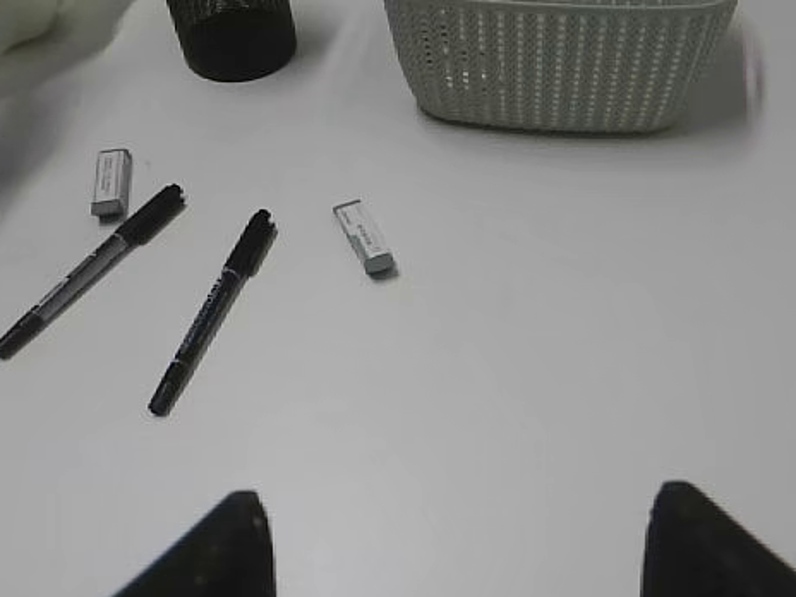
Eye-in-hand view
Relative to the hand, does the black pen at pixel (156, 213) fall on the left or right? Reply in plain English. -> From the hand's current position, the black pen at pixel (156, 213) is to the left.
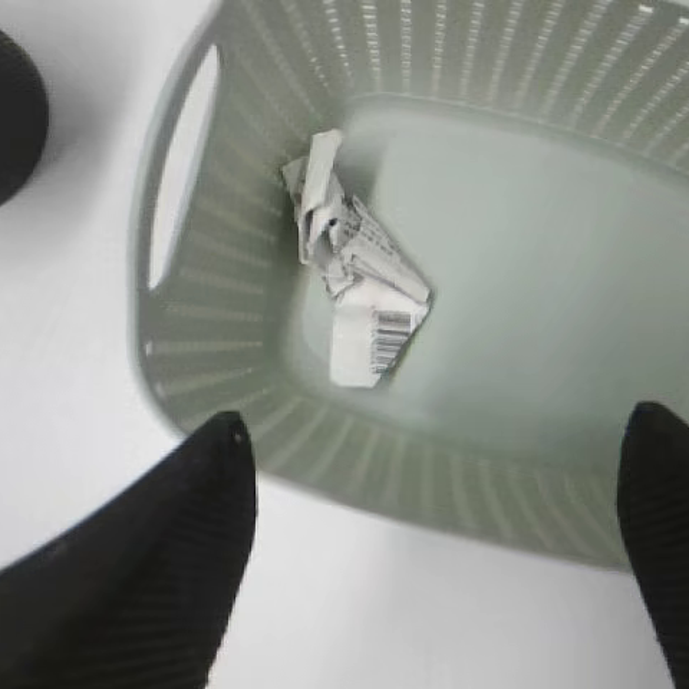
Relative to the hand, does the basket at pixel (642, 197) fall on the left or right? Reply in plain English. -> From the hand's current position, the basket at pixel (642, 197) is to the right.
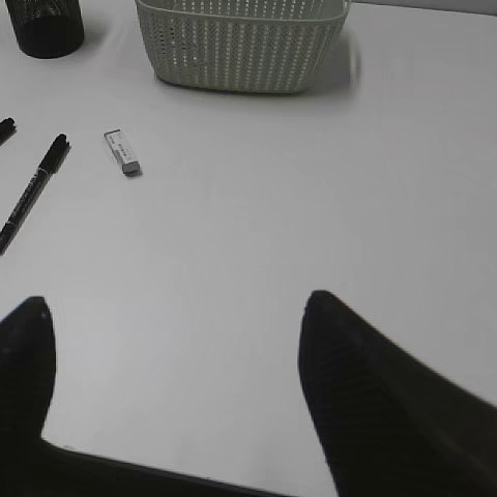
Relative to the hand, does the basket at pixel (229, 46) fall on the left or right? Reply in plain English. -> From the hand's current position, the basket at pixel (229, 46) is to the right.
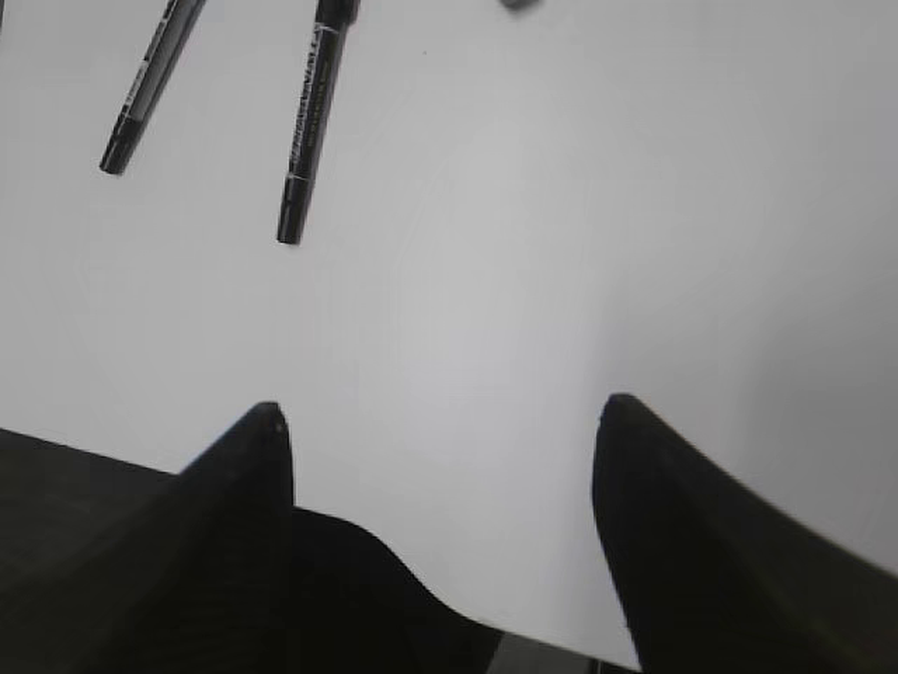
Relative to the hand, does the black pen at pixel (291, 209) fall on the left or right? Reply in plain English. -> From the hand's current position, the black pen at pixel (291, 209) is to the left.
